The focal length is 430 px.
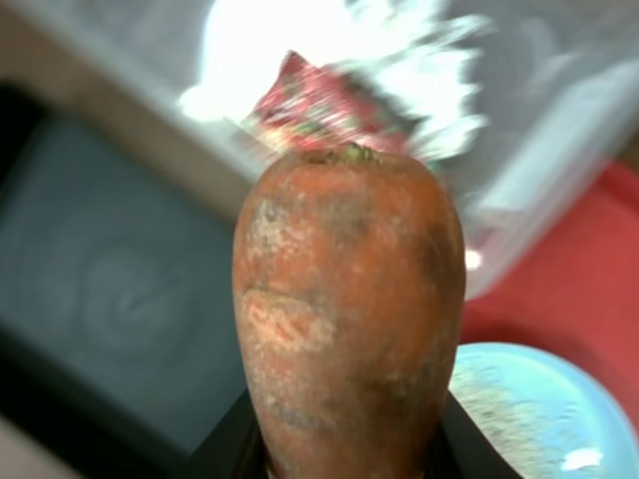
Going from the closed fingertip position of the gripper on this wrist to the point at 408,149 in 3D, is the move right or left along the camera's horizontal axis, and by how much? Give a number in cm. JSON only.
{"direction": "right", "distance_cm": 5.1}

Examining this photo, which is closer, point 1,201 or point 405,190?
point 405,190

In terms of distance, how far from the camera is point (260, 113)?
28.4 centimetres

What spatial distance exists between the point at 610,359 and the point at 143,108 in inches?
13.64

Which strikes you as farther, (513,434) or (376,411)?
(513,434)

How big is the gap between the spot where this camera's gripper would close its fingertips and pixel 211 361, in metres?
0.22

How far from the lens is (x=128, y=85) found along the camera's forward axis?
0.29 meters

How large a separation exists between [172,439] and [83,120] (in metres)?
0.23

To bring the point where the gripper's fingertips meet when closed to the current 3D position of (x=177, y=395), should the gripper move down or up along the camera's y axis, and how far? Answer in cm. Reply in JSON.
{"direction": "down", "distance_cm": 7.3}

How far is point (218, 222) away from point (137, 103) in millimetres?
97

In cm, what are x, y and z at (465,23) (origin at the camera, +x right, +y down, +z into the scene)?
(9.2, -13.6, 26.5)

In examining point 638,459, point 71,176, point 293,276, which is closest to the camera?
point 293,276

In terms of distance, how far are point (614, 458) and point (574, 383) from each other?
54mm

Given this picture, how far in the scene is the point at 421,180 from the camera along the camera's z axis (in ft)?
0.22

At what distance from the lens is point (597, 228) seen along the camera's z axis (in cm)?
26.0

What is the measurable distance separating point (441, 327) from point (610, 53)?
0.28 meters

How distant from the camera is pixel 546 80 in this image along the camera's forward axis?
0.847 ft

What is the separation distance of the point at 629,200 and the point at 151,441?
35.3 cm

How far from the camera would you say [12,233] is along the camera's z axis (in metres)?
0.31

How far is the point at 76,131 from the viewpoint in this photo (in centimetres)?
30.2

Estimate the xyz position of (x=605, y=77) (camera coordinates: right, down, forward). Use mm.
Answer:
(179, -102, 257)

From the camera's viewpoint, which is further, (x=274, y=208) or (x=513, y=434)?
(x=513, y=434)

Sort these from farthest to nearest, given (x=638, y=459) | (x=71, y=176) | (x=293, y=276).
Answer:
(x=71, y=176) → (x=638, y=459) → (x=293, y=276)

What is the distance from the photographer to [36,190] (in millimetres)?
309

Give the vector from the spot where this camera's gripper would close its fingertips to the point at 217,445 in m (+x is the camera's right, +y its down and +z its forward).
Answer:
(-0.021, -0.004, -0.031)

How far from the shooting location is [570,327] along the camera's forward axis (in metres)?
0.27

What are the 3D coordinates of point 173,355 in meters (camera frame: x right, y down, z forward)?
(-0.098, 0.079, 0.300)
